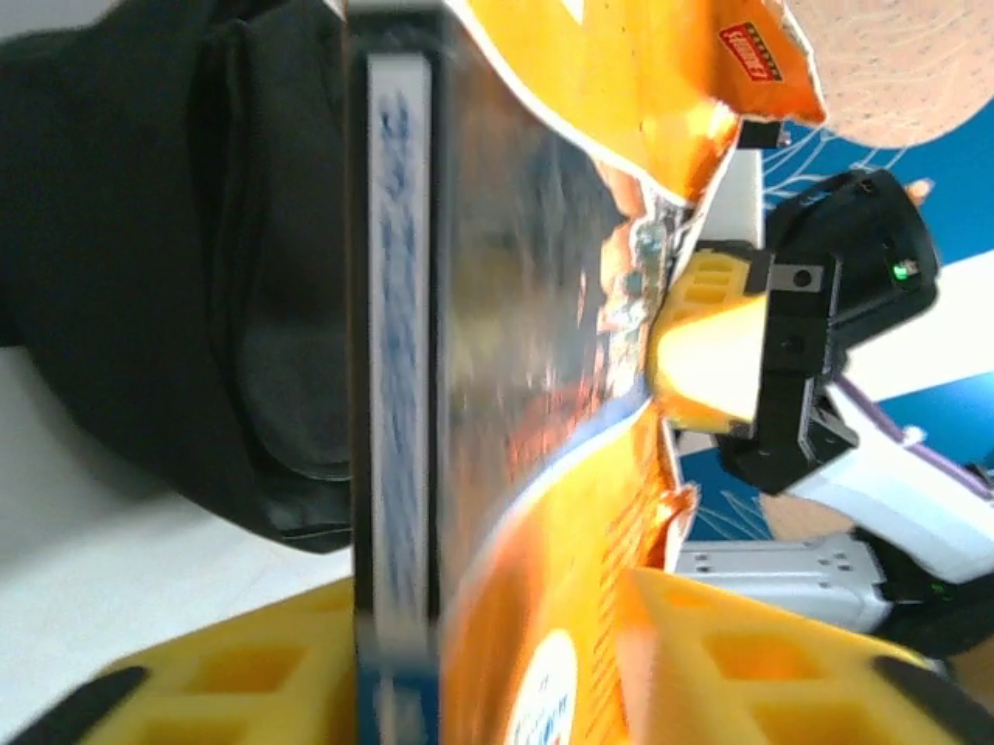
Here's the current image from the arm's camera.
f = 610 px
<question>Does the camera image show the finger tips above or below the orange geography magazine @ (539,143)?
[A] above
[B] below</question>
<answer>B</answer>
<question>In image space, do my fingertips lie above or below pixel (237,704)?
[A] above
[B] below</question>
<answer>A</answer>
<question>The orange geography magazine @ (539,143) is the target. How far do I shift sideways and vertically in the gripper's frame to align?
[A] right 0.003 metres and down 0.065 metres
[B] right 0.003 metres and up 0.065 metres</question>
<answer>B</answer>
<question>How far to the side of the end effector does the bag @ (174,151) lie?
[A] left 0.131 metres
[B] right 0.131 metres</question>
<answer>A</answer>
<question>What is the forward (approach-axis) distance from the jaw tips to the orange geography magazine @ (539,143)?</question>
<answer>0.006 metres</answer>
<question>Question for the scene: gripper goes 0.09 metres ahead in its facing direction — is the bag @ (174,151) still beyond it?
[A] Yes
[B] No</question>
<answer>A</answer>
